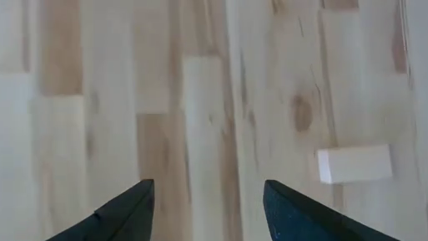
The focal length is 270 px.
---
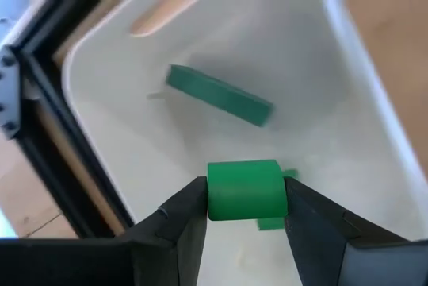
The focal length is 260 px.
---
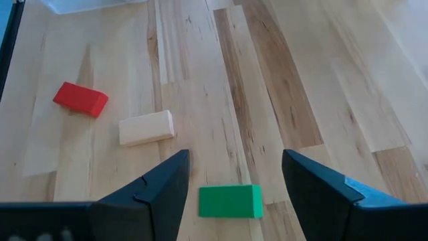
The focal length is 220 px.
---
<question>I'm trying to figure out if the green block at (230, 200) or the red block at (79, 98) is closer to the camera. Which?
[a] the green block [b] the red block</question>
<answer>a</answer>
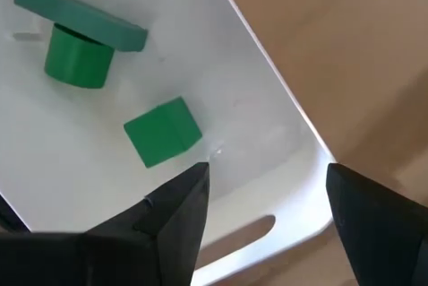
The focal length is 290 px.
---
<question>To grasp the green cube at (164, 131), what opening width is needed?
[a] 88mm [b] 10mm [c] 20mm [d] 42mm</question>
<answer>d</answer>
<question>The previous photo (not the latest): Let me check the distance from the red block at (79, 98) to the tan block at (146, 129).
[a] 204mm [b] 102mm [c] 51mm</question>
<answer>b</answer>
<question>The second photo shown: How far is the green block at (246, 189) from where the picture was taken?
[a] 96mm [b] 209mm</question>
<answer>a</answer>
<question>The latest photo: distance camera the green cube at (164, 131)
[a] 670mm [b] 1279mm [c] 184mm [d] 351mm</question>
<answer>c</answer>
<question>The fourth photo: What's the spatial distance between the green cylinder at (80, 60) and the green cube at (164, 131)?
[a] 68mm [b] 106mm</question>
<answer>a</answer>
